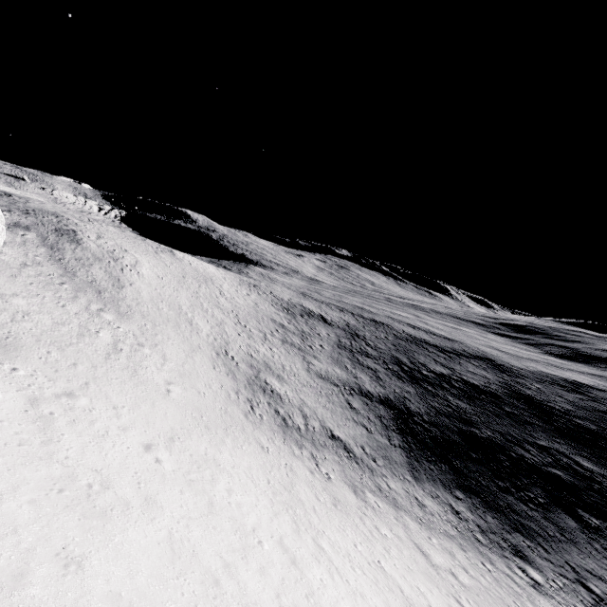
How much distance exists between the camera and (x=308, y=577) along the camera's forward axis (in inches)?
521

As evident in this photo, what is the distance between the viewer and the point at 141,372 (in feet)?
75.6

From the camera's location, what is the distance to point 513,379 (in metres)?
63.8

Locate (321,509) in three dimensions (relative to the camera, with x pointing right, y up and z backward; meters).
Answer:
(1.27, -14.12, -20.78)

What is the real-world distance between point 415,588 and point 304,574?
8.39m

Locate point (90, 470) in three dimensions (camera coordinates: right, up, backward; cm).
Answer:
(-825, -649, -1176)

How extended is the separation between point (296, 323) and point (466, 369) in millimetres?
37660

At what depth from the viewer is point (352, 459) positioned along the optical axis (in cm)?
3020

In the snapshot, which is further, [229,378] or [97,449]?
[229,378]

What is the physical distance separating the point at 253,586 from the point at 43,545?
22.8ft

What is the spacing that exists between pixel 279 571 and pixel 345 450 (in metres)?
19.7

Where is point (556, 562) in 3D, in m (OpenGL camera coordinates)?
(20.81, -21.35, -24.98)

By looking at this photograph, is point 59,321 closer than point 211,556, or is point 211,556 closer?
point 211,556

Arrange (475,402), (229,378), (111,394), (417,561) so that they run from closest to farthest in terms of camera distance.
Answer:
1. (111,394)
2. (417,561)
3. (229,378)
4. (475,402)

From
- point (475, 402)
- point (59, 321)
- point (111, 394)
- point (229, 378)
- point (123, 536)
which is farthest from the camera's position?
point (475, 402)

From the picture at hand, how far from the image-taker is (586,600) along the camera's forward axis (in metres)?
22.1

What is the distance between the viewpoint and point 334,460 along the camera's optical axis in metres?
28.8

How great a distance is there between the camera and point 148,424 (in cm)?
1789

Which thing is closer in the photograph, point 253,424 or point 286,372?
point 253,424

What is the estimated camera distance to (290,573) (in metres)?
12.8

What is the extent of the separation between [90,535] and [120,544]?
3.06 feet

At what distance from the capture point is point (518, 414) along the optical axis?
160 ft

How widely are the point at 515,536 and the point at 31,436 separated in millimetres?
36664
